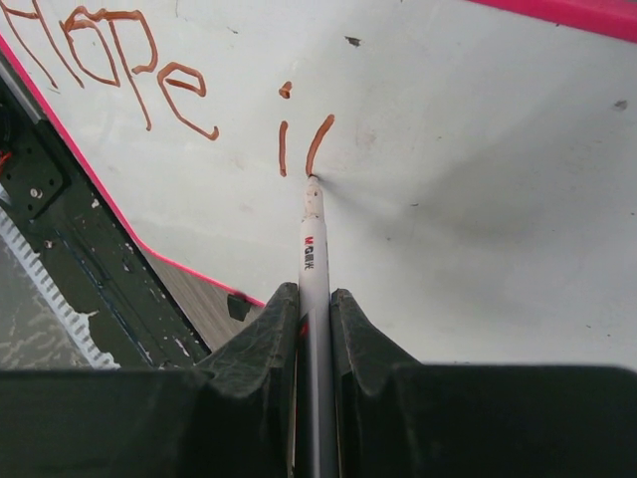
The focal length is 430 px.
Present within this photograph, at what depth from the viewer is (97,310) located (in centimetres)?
43.8

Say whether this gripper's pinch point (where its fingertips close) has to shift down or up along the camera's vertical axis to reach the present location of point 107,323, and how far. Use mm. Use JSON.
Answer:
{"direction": "down", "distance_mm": 65}

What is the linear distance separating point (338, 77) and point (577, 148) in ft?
0.24

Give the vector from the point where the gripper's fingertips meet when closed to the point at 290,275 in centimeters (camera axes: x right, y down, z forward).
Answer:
(-1.7, 0.4, 13.1)

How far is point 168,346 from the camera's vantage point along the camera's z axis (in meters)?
0.42

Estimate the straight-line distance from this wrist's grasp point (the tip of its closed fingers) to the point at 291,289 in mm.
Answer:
12

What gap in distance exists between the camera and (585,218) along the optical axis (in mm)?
136

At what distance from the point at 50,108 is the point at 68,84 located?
0.04m

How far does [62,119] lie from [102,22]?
10.5cm

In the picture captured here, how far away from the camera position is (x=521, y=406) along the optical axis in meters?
0.03

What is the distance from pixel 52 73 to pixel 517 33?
0.705 feet

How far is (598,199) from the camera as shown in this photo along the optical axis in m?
0.13

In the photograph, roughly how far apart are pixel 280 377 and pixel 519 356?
0.18 meters

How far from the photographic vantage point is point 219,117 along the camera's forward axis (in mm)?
181

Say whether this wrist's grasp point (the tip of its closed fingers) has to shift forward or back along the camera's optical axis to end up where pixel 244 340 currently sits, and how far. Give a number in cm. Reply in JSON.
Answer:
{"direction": "back", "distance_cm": 5.3}

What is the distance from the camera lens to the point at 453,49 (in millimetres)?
113

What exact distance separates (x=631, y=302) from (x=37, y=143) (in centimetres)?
48.8

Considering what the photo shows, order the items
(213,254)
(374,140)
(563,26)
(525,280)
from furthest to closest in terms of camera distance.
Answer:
(213,254) > (525,280) > (374,140) > (563,26)

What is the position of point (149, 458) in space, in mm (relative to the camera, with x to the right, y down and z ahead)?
(-12, 16, 31)

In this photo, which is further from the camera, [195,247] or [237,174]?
[195,247]

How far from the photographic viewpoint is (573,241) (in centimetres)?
14.5

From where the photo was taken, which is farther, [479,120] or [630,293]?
[630,293]

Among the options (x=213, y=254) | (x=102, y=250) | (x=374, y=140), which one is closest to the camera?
(x=374, y=140)

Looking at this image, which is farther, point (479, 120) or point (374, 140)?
point (374, 140)

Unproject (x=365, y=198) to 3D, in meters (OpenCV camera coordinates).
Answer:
(0.020, -0.017, 0.179)

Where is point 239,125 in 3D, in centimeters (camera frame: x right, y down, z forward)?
(-3.3, -4.7, 18.0)

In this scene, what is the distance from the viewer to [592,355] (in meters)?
0.19
